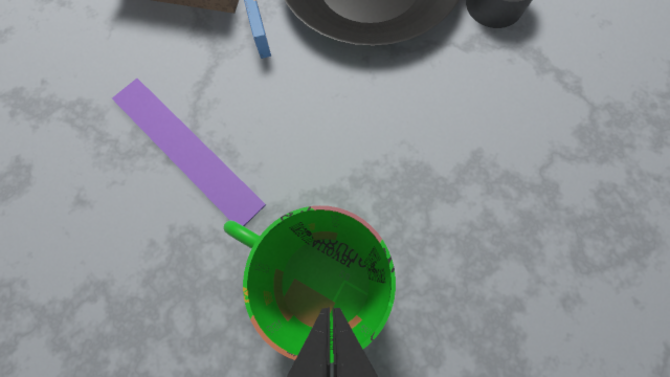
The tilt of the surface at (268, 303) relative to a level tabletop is 84°.
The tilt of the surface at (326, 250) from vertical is 90°.
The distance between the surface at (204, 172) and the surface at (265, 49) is 0.132 m.
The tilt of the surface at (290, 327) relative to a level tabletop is 82°.
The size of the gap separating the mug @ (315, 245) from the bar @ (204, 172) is 0.025 m.
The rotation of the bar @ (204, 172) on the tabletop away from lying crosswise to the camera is 44°.
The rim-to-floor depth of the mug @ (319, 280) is 0.079 m.
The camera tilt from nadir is 16°.
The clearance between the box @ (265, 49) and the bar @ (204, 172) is 0.098 m.
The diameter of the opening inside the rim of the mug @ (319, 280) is 0.086 m.
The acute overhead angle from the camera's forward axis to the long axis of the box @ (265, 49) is 11°.
